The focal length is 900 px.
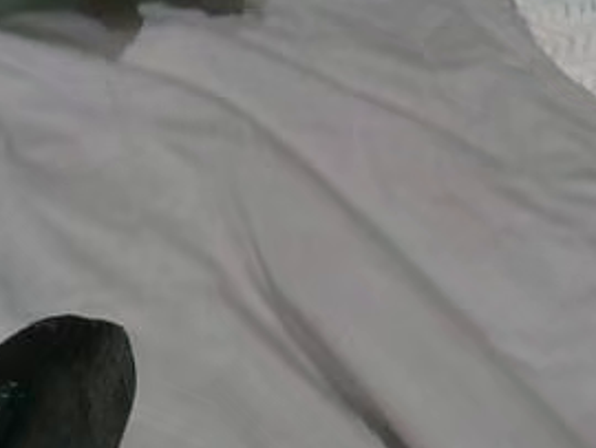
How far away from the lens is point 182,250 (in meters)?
0.617

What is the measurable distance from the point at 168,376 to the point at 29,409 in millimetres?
456

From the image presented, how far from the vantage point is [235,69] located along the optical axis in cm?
80.8

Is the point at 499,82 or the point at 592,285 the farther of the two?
the point at 499,82

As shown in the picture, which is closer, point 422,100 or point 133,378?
point 133,378

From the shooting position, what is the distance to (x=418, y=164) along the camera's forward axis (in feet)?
2.098

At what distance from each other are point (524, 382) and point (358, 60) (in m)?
0.407

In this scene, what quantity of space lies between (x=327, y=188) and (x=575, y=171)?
0.170 meters

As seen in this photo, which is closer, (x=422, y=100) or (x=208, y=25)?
(x=422, y=100)

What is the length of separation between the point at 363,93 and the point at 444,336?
0.996 ft

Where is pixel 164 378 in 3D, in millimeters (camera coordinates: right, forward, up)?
(-77, 521, -90)

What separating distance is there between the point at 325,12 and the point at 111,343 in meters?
0.806

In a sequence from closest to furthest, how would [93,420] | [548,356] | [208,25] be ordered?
1. [93,420]
2. [548,356]
3. [208,25]

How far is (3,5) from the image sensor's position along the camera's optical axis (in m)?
0.958

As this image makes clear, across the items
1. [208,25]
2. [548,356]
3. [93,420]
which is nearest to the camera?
[93,420]

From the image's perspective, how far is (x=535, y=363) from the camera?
46.0 centimetres

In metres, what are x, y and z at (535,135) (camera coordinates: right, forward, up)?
(0.172, 0.645, 0.064)

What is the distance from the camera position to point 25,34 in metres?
0.927

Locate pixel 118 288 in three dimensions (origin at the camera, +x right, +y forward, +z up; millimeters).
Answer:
(-117, 597, -43)

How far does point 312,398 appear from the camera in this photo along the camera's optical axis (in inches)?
18.82

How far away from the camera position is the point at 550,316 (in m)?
0.488

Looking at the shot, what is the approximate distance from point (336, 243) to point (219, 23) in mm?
392

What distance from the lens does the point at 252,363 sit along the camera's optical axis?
514mm
